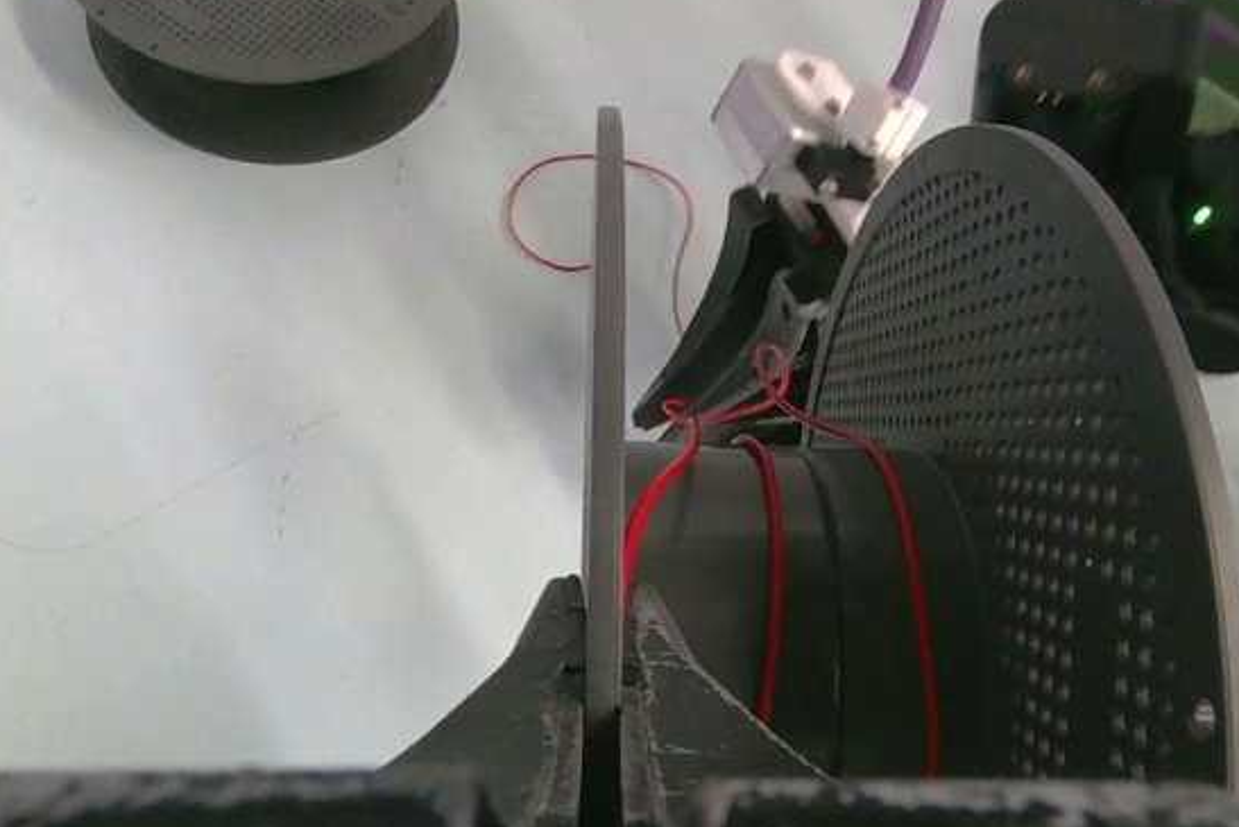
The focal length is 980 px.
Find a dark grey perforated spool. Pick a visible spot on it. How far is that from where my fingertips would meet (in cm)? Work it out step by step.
Where the fingertips would meet: pixel (608, 602), depth ≈ 14.9 cm
Dark grey perforated spool: pixel (275, 35), depth ≈ 46.2 cm
Ahead = object depth - fingertip depth = 46.2 - 14.9 = 31.3 cm
Right of the fingertips ≈ -16.2 cm
Down from the fingertips ≈ -23.0 cm
Distance = sqrt(ahead^2 + right^2 + down^2) = sqrt(31.3^2 + (-16.2)^2 + (-23.0)^2) = 42.1 cm
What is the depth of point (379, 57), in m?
0.470
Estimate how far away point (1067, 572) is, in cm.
12.7
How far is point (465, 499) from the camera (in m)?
0.473
